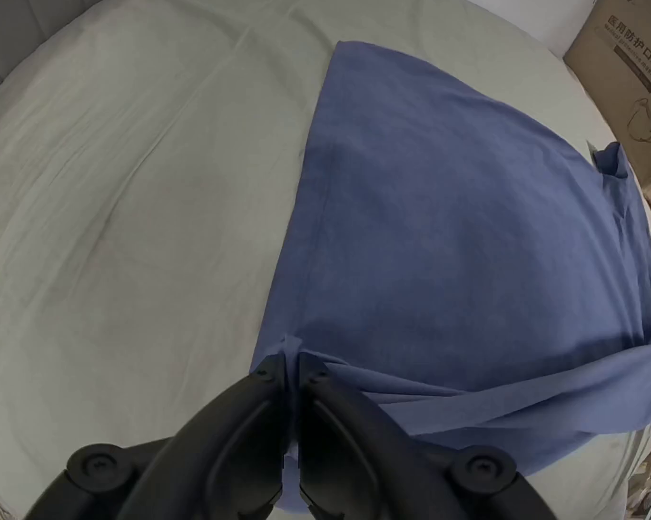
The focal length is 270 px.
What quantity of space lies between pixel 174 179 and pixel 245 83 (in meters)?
0.110

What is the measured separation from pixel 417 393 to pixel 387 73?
0.263 metres

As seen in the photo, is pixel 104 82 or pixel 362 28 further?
pixel 362 28

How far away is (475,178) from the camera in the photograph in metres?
0.191

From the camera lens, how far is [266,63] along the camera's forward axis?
0.202 m

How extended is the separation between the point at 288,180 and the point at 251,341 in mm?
99

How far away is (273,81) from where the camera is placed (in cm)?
19.4

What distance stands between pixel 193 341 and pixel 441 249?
0.512 ft

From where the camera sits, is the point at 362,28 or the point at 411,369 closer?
the point at 411,369

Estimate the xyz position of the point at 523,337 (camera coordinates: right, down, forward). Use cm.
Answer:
(14.1, 5.6, 15.6)

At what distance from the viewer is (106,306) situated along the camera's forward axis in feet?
0.397

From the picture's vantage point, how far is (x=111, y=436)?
9.8 cm

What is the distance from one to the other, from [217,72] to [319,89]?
96mm

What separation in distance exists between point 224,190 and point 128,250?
0.071 metres

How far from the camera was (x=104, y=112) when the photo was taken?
0.531 ft

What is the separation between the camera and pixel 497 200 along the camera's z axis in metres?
0.188

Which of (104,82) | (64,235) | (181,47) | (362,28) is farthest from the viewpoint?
(362,28)

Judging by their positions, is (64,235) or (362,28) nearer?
(64,235)

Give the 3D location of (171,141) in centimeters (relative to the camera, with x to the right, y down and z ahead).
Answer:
(-11.0, -8.5, 16.1)

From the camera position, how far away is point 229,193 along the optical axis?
0.155 meters

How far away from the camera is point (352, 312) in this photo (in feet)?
0.470

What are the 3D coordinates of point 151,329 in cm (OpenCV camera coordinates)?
(-9.3, 4.0, 12.3)

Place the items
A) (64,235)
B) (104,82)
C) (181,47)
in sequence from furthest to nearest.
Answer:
1. (181,47)
2. (104,82)
3. (64,235)
